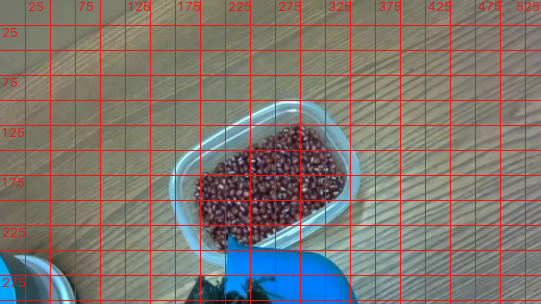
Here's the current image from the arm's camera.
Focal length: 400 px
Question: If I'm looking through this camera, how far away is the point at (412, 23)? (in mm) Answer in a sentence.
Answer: From the lens, the point at (412, 23) is about 459 mm away.

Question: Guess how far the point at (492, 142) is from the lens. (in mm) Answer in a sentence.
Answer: The distance from the camera to the point at (492, 142) is 396 mm.

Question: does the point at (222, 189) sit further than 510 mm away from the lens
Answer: No

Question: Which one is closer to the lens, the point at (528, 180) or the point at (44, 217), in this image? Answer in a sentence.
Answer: Weighing the point at (528, 180) against the point at (44, 217) for camera distance, the nearer is the point at (528, 180).

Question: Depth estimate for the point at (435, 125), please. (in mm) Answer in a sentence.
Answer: The camera is separated from the point at (435, 125) by 411 mm.

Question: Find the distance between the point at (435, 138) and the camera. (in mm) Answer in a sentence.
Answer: The point at (435, 138) sits 407 mm from the camera.

